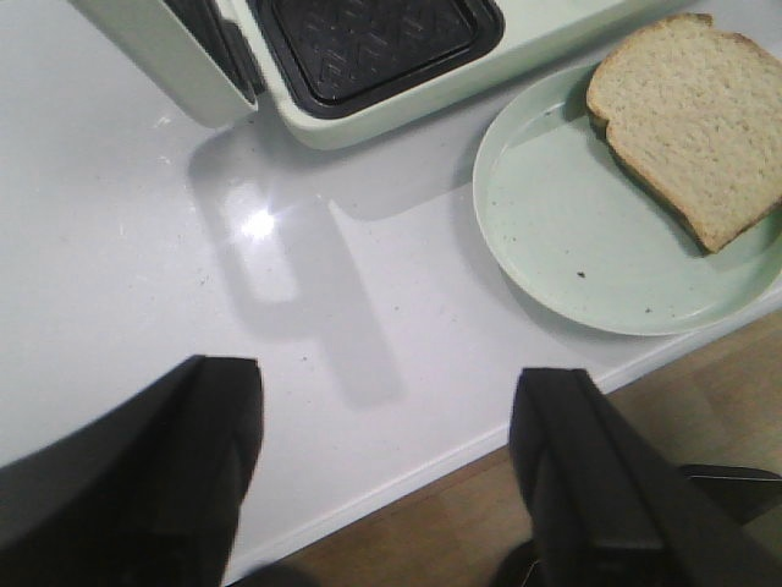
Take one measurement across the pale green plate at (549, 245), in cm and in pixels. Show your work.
Real size ≈ 17.8 cm
Opposite edges: (491, 122), (733, 314)
Size in pixels = √((733 - 491)² + (314 - 122)²) = 309 px
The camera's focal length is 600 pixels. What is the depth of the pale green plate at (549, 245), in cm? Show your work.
Distance from the camera = focal length · real size / size in pixels = 600 · 17.8 / 309 = 34.6 cm
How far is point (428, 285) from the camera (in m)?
0.367
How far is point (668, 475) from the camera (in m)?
0.082
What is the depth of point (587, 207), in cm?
37.2
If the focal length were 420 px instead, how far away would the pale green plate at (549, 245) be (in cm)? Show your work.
Distance from the camera = focal length · real size / size in pixels = 420 · 17.8 / 309 = 24.2 cm
